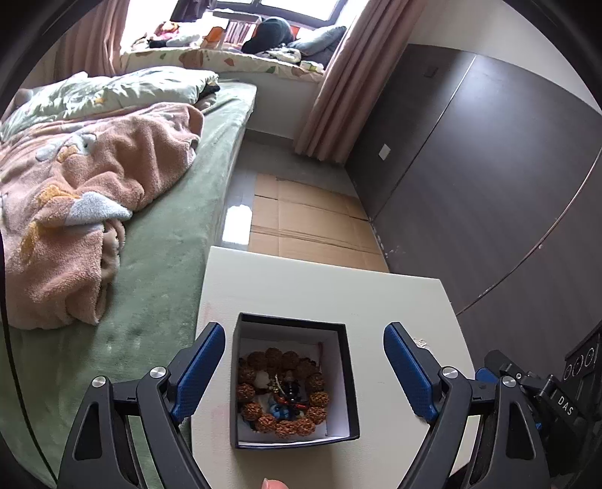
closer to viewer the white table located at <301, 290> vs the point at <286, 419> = point at <286, 419>
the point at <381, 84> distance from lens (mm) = 1125
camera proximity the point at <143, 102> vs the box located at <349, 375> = box located at <349, 375>
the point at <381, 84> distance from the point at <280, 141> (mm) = 842
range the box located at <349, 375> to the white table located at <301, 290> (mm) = 135
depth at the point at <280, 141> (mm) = 1525
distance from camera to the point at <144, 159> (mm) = 278
